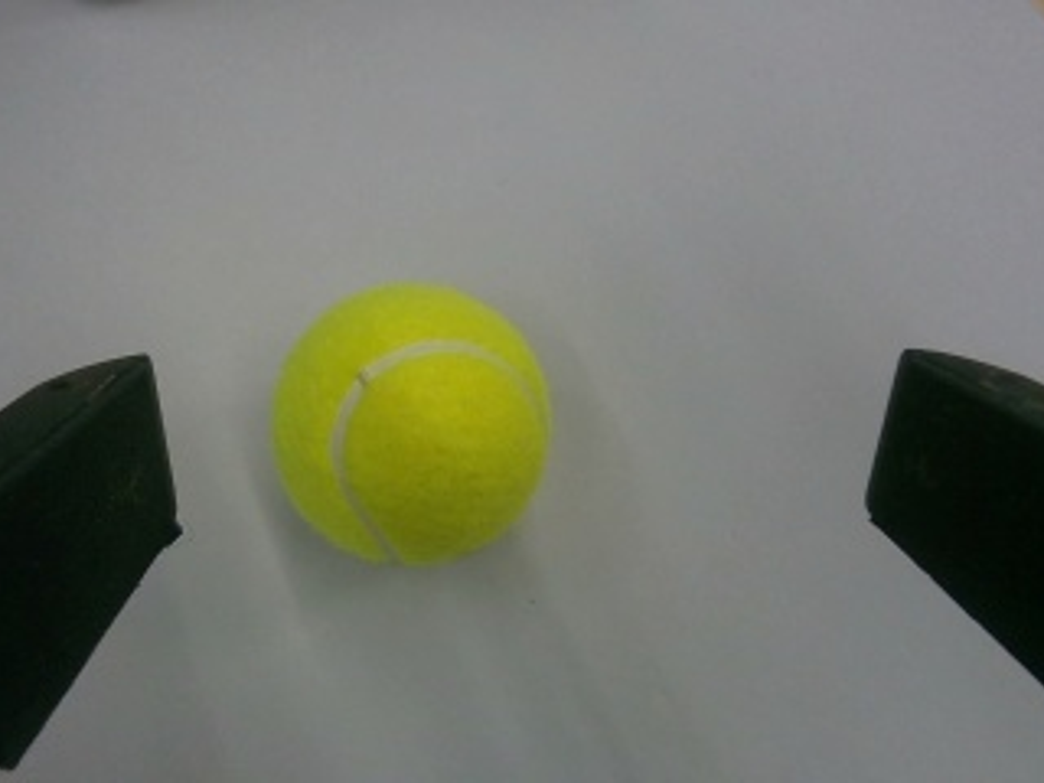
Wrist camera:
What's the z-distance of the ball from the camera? roughly 14.1 centimetres
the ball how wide roughly 6.1 centimetres
